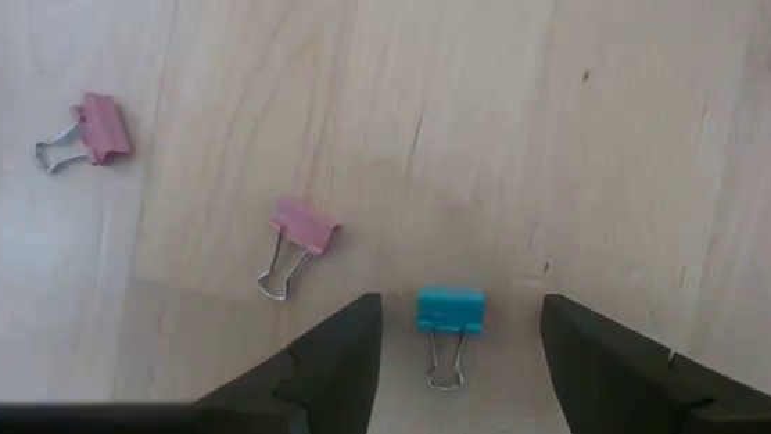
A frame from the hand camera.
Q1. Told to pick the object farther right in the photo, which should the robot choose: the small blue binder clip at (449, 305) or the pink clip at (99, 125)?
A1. The small blue binder clip

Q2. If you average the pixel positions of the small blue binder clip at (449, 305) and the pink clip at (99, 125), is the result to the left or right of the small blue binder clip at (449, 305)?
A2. Left

